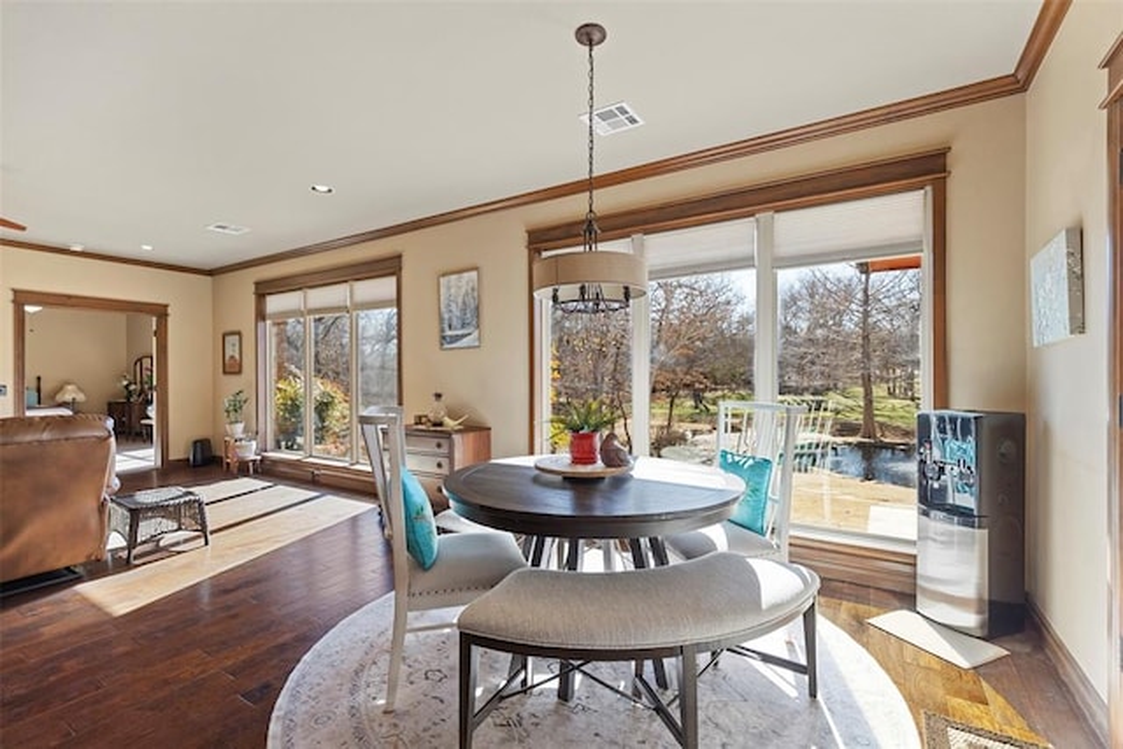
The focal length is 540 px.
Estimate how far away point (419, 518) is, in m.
1.987
